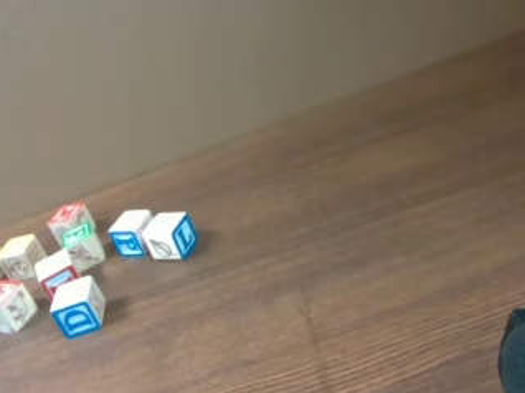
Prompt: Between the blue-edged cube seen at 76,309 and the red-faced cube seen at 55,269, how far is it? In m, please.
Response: ~0.061 m.

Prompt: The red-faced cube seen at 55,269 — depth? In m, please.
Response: ~0.450 m.

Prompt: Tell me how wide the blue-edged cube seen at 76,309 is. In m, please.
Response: ~0.038 m.

